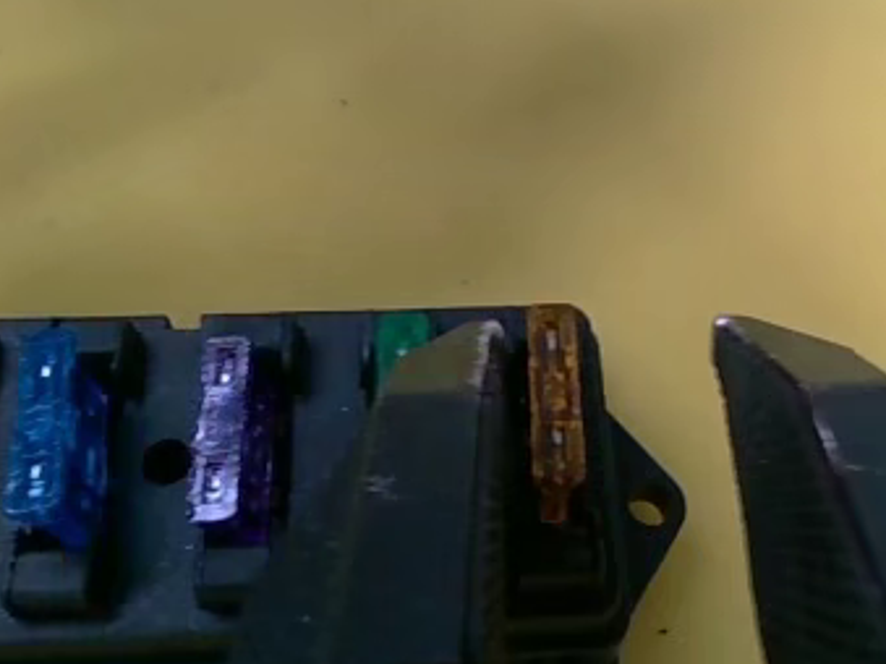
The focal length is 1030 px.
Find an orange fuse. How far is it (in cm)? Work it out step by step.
Pixel: (555, 414)
Edge pixels: (553, 306), (562, 523)
Apparent size = sqrt((562 - 553)^2 + (523 - 306)^2) = 217 px
Real size ≈ 2.2 cm
Depth = focal length * real size / apparent size = 1030 * 2.2 / 217 = 10.4 cm
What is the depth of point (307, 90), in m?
0.166
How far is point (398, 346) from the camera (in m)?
0.104
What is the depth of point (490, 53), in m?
0.172
